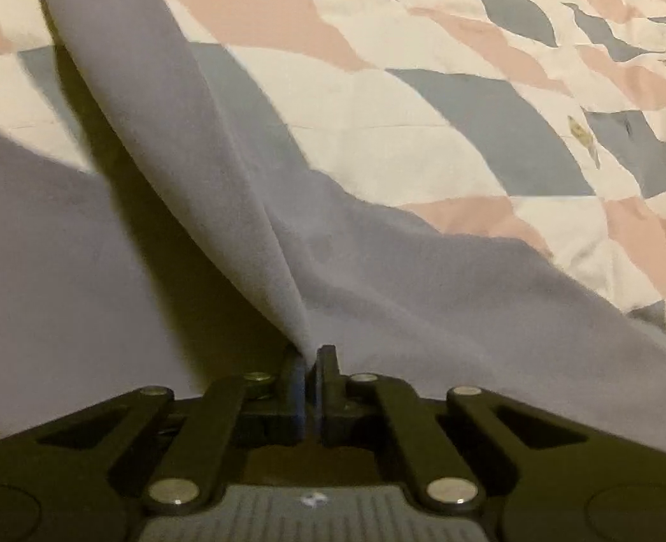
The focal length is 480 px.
Give an estimate of the distance between the grey-lilac garment at (5, 241) and the checked quilt at (451, 44). -> The distance from the grey-lilac garment at (5, 241) to the checked quilt at (451, 44) is 39.0 cm.
Give an estimate of the distance between the spot at pixel (51, 328) and the spot at pixel (10, 23). -> The distance from the spot at pixel (51, 328) to the spot at pixel (10, 23) is 20.6 cm.
Give an estimate of the distance between the spot at pixel (465, 117) and the spot at pixel (190, 354). -> The distance from the spot at pixel (465, 117) to the spot at pixel (190, 354) is 27.6 cm.
Give an estimate of the distance between the spot at pixel (600, 60) and the spot at pixel (634, 73). -> The distance from the spot at pixel (600, 60) to the spot at pixel (634, 73) is 7.8 cm.
